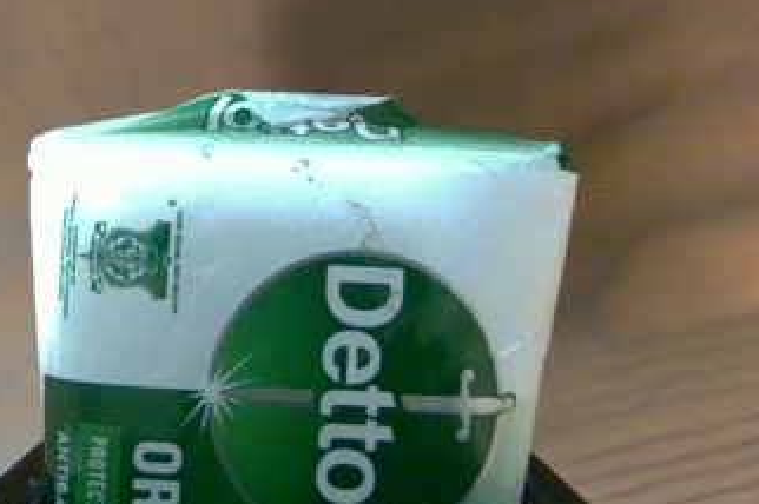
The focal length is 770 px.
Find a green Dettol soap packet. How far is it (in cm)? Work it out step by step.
Position in the image: (298, 248)
Endpoints: (43, 372), (538, 372)
Apparent size = 538 - 43 = 495 px
Physical size ≈ 4.8 cm
Distance = focal length × physical size / apparent size = 770 × 4.8 / 495 = 7.5 cm
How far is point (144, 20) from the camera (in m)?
0.156
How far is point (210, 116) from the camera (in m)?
0.078
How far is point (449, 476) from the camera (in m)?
0.071
